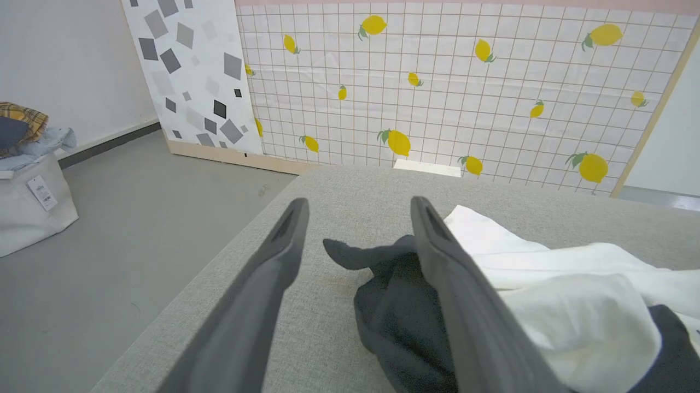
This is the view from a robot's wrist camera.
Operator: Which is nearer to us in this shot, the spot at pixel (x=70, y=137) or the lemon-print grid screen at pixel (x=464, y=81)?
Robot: the lemon-print grid screen at pixel (x=464, y=81)
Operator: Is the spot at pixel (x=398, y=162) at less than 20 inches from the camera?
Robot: no
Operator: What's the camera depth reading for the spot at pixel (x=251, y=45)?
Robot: 36.4 inches
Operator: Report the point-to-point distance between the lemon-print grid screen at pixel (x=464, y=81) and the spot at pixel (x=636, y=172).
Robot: 28.8 inches
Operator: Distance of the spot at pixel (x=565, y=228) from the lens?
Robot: 11.9 inches
